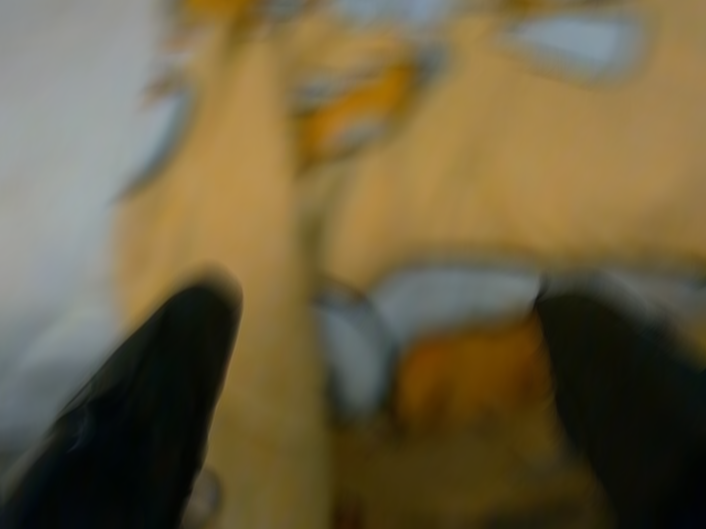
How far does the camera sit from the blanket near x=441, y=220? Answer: ~298 mm
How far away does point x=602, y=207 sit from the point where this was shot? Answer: ~294 mm
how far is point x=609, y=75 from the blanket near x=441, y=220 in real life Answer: ~203 mm
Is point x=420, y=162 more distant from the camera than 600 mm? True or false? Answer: false
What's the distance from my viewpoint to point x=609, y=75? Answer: ~358 mm
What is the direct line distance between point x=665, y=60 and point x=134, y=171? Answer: ~439 mm
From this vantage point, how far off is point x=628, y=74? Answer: ~356 mm
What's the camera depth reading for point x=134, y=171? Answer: ~344 mm
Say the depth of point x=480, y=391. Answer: ~316 mm
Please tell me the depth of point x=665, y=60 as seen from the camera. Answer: ~362 mm
